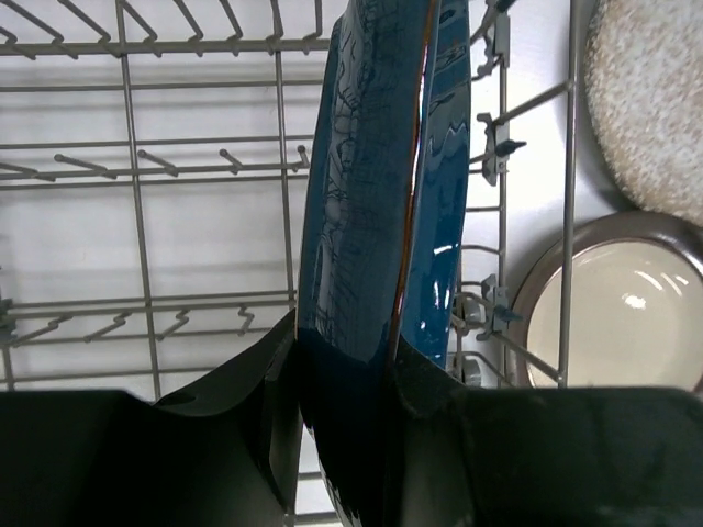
Q1. Length of the straight line joining the spot at (124,190) and the spot at (77,249)? [meters]
A1. I'd say 0.060 m.

Q2. Give me the depth of the spot at (289,228). [meters]
A2. That's 0.353 m.

Q3. Which one is deeper in the image, the spot at (105,15) or the spot at (598,369)?
A3. The spot at (598,369) is deeper.

Q4. What distance separates the spot at (124,190) from the camera? [meters]
A4. 0.340 m, roughly.

Q5. The spot at (310,86) is how far from the camera? [meters]
A5. It's 0.337 m away.

Q6. Along the viewing direction, how far away is the spot at (77,249)? [meters]
A6. Depth: 0.339 m.

Q7. What's the z-distance of the spot at (56,35) from the camera? [meters]
A7. The spot at (56,35) sits about 0.300 m away.

